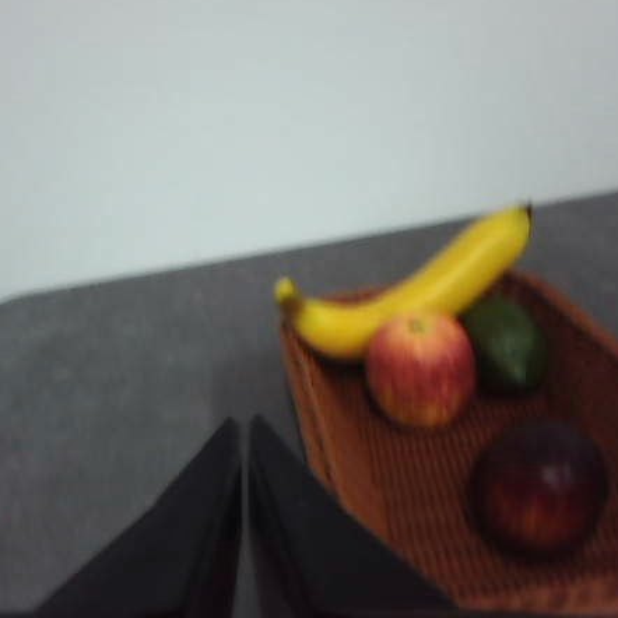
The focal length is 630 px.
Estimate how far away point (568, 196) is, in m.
0.778
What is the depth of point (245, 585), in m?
0.340
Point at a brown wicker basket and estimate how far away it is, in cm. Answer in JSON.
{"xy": [617, 394], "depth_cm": 36.4}
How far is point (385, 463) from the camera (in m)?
0.393
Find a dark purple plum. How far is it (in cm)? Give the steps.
Location: (539, 488)
Edge pixels: (536, 418), (536, 555)
Span in pixels = 555 − 418 = 137 px
Physical span ≈ 6.3 cm
Depth = focal length × physical span / span in pixels = 630 × 6.3 / 137 = 29.0 cm
